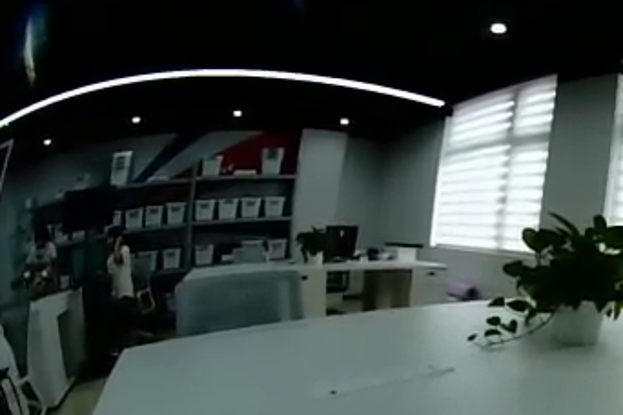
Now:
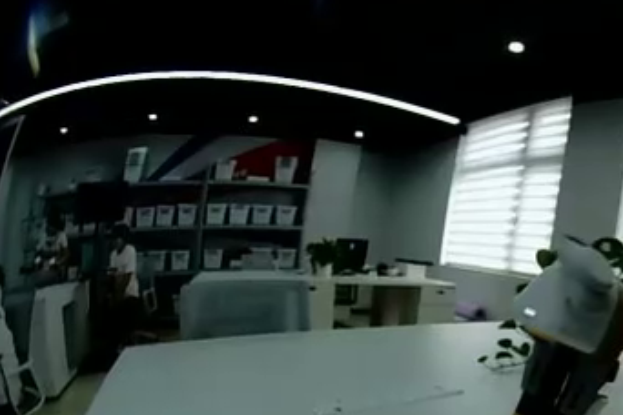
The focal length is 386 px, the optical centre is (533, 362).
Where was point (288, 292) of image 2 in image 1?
[281, 282]
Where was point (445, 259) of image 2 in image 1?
[435, 241]
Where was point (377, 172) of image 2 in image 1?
[364, 157]
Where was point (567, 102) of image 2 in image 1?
[552, 81]
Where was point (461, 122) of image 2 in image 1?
[446, 105]
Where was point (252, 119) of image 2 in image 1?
[236, 113]
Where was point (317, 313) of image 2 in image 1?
[310, 302]
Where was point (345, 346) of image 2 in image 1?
[338, 333]
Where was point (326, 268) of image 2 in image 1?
[317, 256]
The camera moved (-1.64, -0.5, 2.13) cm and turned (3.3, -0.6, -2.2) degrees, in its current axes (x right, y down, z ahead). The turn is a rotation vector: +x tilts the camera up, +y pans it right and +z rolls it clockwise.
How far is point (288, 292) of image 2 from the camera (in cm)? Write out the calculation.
In image 1: (281, 282)
Lens distortion: too large to triangulate
Estimated depth ≈ 102.0 cm
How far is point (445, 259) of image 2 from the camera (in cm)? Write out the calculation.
In image 1: (435, 241)
Lens distortion: too large to triangulate
Estimated depth ≈ 440.3 cm
